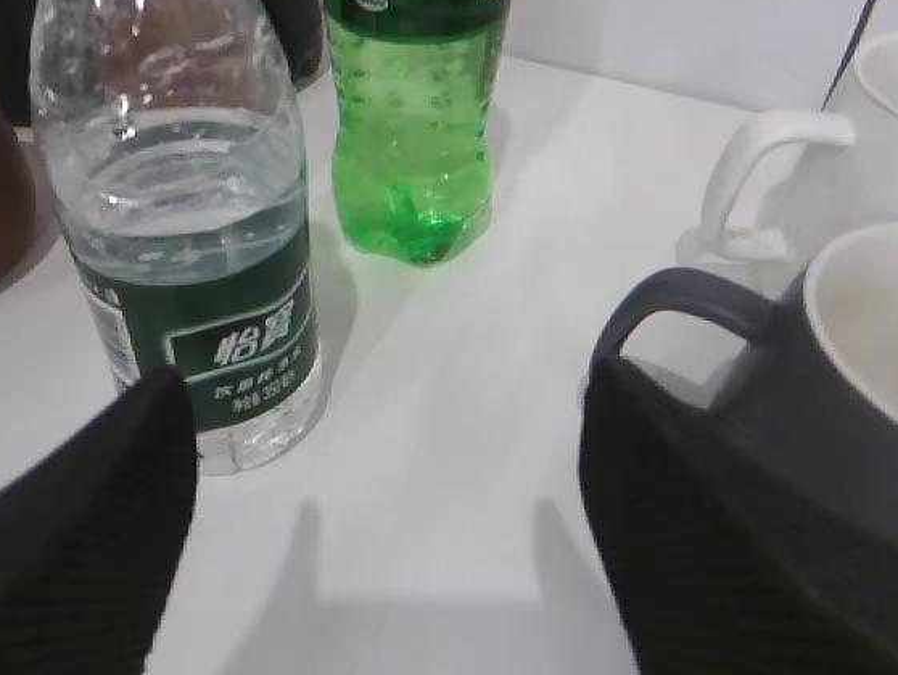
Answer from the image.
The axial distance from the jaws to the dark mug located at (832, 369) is 2.4 cm.
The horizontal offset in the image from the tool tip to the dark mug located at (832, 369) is 8.2 cm to the right.
